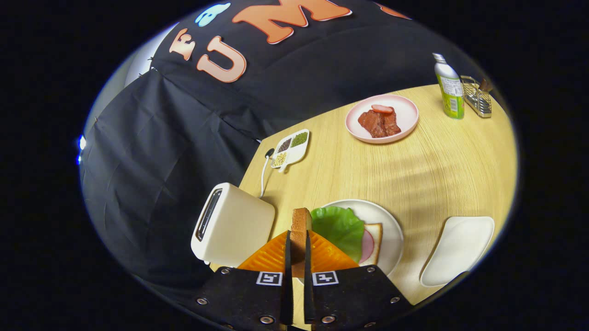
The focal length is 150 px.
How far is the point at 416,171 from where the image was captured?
0.21 metres

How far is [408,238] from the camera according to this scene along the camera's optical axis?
6.55 inches

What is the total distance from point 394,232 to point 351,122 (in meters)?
0.34

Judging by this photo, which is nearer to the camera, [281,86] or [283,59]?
[283,59]

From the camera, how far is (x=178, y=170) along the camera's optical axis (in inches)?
27.70

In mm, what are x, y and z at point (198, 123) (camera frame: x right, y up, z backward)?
(-675, 371, -803)

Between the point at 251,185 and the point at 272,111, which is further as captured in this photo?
the point at 272,111

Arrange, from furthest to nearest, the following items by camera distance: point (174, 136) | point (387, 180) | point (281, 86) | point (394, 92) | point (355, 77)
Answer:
point (174, 136)
point (281, 86)
point (355, 77)
point (394, 92)
point (387, 180)

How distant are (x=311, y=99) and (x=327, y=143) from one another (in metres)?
0.34

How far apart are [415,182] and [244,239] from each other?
35.9cm

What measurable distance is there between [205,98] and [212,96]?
6.9cm

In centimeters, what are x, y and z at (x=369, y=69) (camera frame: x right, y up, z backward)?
(25.1, 41.7, -36.8)

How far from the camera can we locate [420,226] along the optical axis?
0.16 meters

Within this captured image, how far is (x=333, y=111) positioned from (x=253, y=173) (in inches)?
17.33

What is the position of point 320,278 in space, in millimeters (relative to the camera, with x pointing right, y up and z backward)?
(12, -69, -63)

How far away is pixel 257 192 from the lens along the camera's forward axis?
20.72 inches

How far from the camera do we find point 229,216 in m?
0.27

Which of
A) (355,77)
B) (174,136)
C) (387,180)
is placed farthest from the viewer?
(174,136)

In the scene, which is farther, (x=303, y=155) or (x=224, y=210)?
(x=303, y=155)

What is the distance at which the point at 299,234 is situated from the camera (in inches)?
5.30

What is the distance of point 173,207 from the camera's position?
648 millimetres

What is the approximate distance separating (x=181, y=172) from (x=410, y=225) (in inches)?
41.30

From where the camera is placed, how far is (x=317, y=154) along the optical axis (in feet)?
1.39
